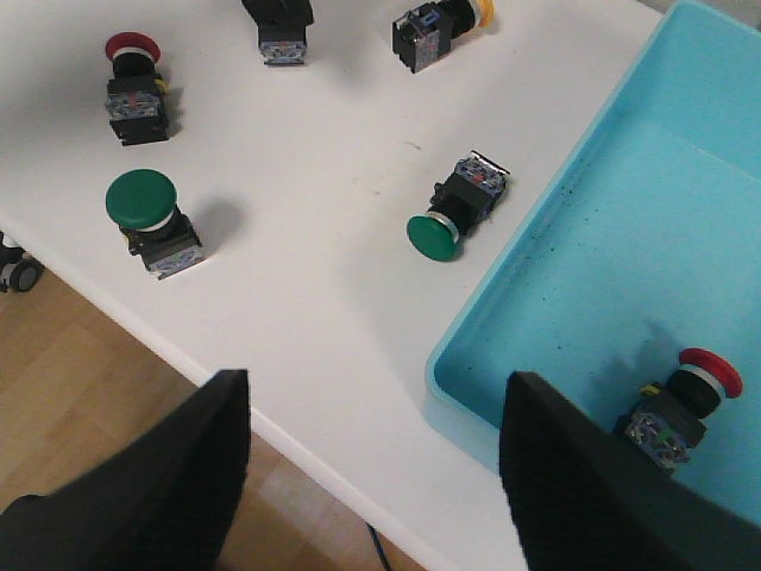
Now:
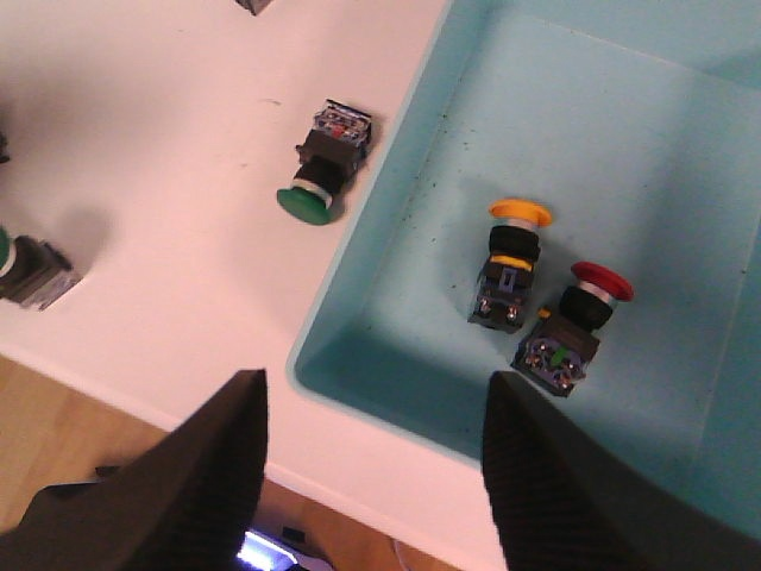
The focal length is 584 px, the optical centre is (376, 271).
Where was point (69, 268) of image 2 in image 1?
[200, 245]
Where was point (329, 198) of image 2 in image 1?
[457, 236]
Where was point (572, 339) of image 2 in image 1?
[679, 421]
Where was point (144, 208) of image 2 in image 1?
[277, 210]
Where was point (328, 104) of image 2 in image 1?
[473, 154]
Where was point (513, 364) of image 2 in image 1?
[615, 432]
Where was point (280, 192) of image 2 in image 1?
[414, 219]
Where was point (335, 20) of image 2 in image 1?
[481, 92]
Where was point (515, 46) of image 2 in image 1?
[644, 148]
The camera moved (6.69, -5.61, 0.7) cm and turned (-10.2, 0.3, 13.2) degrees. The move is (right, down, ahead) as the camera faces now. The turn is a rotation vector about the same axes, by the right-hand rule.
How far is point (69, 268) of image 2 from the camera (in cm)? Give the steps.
Same point in image 1: (200, 245)
Lens distortion: small
Corrected for the turn = (200, 245) rotated by (10.2, -0.3, -13.2) degrees = (180, 182)
Shift in x = 180 - 69 = 111 px
Pixels from centre = 180 - 376 = -196 px
Depth = (focal length * move right - pixels from centre * move ahead) / shift = (584 * 6.69 - (-196) * 0.7) / 111 = (3906.96 - (-137.2)) / 111 = 4044.16 / 111 = 36.4 cm
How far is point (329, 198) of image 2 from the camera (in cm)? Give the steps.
Same point in image 1: (457, 236)
Lens distortion: small
Corrected for the turn = (457, 236) rotated by (10.2, -0.3, -13.2) degrees = (434, 112)
Shift in x = 434 - 329 = 105 px
Pixels from centre = 434 - 376 = 58 px
Depth = (focal length * move right - pixels from centre * move ahead) / shift = (584 * 6.69 - 58 * 0.7) / 105 = (3906.96 - 40.6) / 105 = 3866.36 / 105 = 36.8 cm
